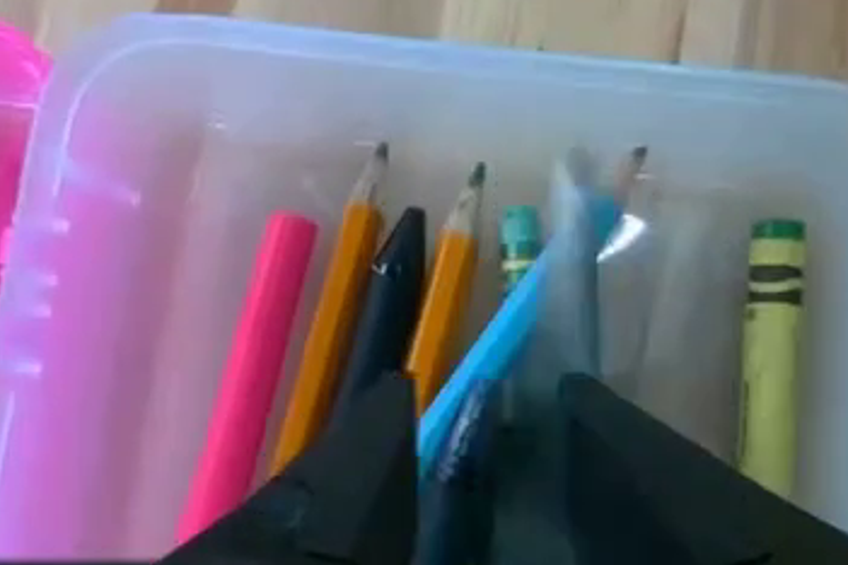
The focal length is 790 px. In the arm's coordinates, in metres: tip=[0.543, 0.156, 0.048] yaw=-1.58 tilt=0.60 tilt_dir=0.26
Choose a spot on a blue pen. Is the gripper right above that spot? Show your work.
Blue pen: pixel (510, 329)
Going straight down, the gripper lands at: (509, 422)
Offset right in the image ≈ 0.000 m
Offset up in the image ≈ 0.016 m
Image right, in the arm's axes = (cos(yaw), sin(yaw)) = (cos(-1.58), sin(-1.58)) = (-0.009, -1.000)
Image up, in the arm's axes = (-sin(yaw), cos(yaw)) = (1.000, -0.009)
Move = offset right · image right + offset up · image up = 0.000 · (-0.009, -1.000) + 0.016 · (1.000, -0.009) = (0.016, 0.000) m
New position = tip + move = (0.543, 0.156) + (0.016, 0.000) = (0.559, 0.156) m
Distance to move = √(0.016² + 0.000²) = 0.016 m
Lined up (within 0.02 m)? 0.016 < 0.02, so yes
